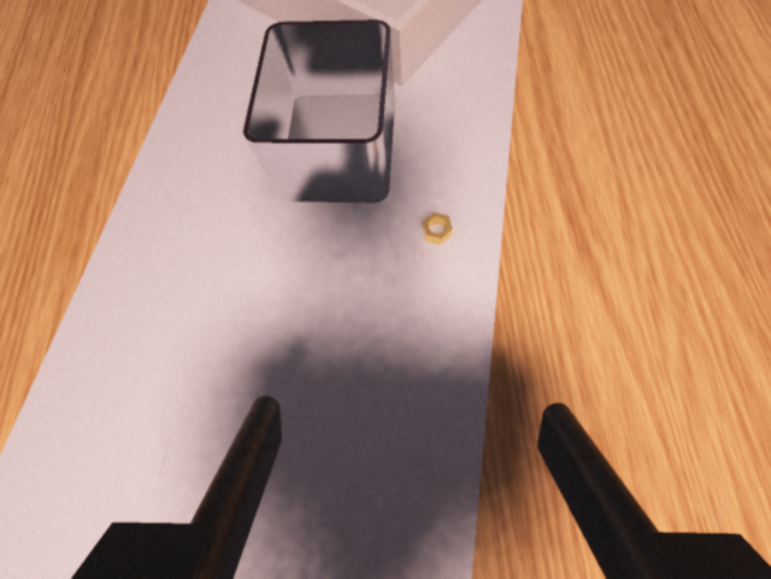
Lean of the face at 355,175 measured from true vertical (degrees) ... 0
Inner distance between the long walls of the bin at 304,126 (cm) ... 5.5
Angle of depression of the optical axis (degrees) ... 69
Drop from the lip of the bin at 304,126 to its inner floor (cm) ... 4.2
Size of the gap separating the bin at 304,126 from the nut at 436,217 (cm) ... 2.5
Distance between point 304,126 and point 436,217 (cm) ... 9.3
